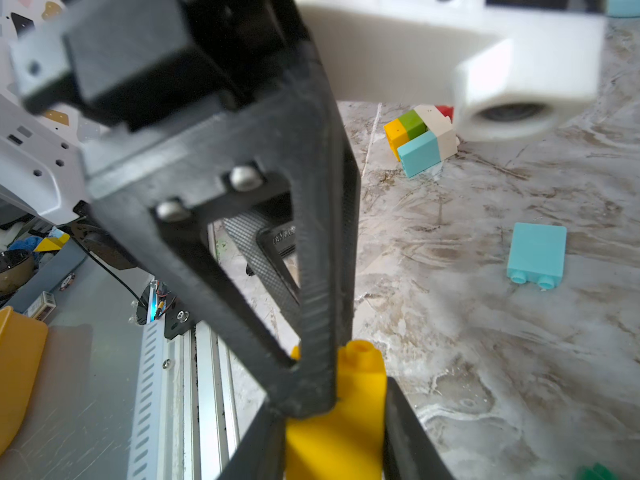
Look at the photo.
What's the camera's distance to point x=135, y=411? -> around 12.3 inches
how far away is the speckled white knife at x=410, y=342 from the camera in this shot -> no speckled white knife in view
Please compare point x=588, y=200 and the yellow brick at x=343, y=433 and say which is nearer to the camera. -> the yellow brick at x=343, y=433
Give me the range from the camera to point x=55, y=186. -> around 10.5 inches
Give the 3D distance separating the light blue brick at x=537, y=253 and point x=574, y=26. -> around 6.5 inches
